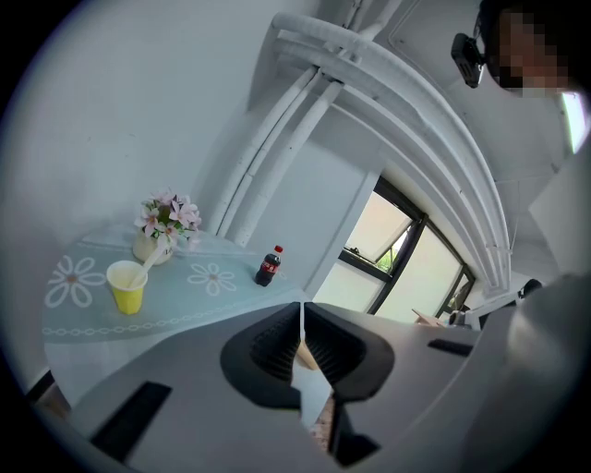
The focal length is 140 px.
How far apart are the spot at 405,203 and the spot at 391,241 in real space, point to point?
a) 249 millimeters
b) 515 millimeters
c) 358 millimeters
b
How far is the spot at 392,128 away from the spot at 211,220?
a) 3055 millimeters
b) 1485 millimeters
b
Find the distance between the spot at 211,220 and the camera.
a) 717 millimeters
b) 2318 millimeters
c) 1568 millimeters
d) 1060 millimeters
a
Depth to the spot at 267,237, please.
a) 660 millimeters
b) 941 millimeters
b
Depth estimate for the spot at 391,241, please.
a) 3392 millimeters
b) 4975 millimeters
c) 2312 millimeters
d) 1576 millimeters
d
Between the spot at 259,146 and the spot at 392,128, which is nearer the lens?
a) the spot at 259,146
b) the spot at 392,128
a
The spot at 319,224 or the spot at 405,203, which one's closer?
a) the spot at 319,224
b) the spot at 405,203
a
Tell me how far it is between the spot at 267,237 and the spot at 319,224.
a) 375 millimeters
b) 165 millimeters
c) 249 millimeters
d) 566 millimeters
a
